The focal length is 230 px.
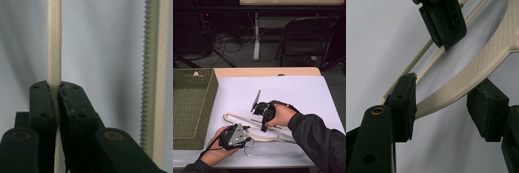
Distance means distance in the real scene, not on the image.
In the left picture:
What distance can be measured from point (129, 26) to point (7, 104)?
99 mm

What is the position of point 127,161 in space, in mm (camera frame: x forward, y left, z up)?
(63, -10, -19)

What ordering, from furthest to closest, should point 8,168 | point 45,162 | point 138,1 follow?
1. point 138,1
2. point 45,162
3. point 8,168

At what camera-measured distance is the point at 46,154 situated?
7.4 cm

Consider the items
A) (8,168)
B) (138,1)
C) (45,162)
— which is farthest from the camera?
(138,1)

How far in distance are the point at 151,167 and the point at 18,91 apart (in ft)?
0.39

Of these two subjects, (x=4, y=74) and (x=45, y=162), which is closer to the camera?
(x=45, y=162)

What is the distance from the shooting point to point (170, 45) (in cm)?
14.6

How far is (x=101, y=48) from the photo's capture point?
15.3cm

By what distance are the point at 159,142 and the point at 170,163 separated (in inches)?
0.62

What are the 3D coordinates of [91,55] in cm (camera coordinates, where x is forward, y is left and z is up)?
(15.4, -0.2, 2.0)

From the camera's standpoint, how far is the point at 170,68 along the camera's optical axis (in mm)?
148

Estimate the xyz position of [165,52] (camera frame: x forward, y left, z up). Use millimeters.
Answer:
(143, -44, 20)

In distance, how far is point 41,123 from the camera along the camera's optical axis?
7.2 centimetres

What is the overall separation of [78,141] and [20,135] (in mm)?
20

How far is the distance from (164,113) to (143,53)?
38mm

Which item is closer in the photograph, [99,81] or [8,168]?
[8,168]

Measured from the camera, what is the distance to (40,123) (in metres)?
0.07

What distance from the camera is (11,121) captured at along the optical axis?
6.45 inches

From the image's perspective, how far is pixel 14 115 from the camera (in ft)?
0.53

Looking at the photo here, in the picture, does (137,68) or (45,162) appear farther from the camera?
(137,68)

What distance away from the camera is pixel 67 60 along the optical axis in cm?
15.5

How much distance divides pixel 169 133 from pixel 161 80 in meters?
0.04
